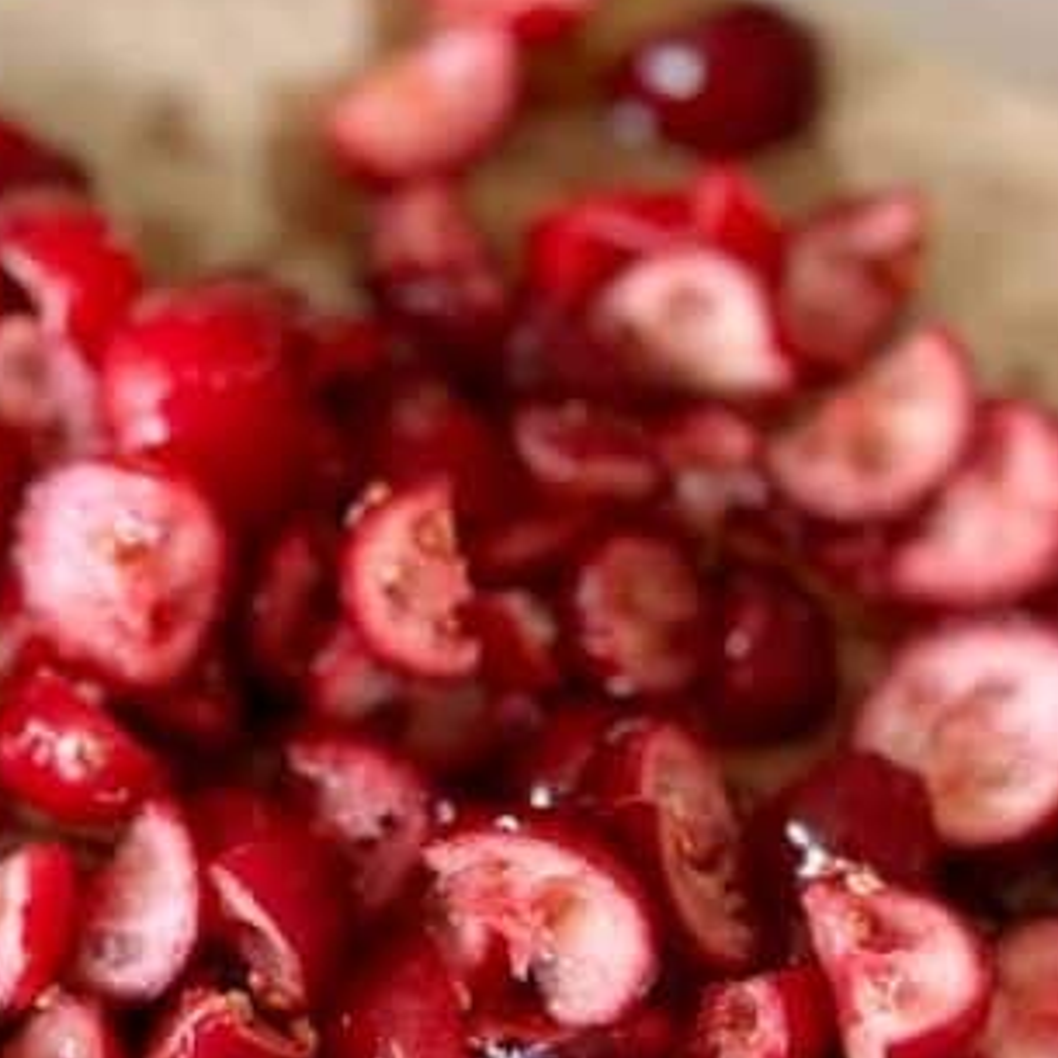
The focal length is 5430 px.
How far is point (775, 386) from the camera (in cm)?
32.3
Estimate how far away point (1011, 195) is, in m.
0.337
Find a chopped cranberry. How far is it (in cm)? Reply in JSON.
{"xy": [213, 397], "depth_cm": 30.9}
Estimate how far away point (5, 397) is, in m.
0.322
